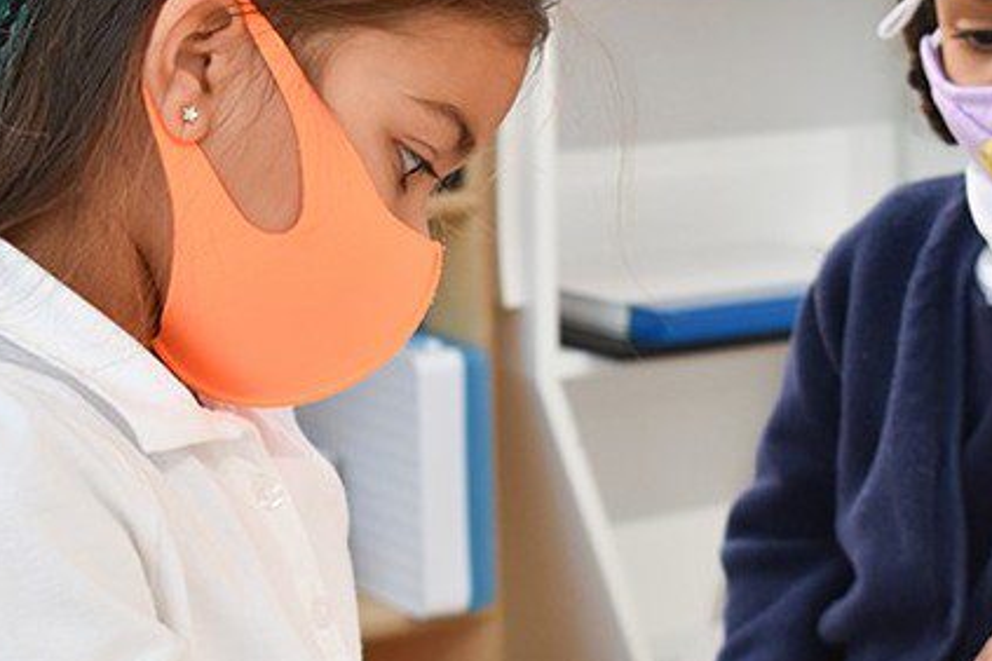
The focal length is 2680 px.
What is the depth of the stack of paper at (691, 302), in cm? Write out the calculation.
Edge pixels: (560, 313), (806, 290)
Physical size ≈ 24.6 cm
Size in the image = √((806 - 560)² + (313 - 290)²) = 247 px
Depth = focal length · physical size / size in the image = 2680 · 24.6 / 247 = 266.9 cm
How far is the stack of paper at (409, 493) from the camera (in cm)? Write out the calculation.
Edge pixels: (419, 333), (417, 621)
Physical size ≈ 27.5 cm
Size in the image = √((419 - 417)² + (621 - 333)²) = 288 px
Depth = focal length · physical size / size in the image = 2680 · 27.5 / 288 = 255.9 cm
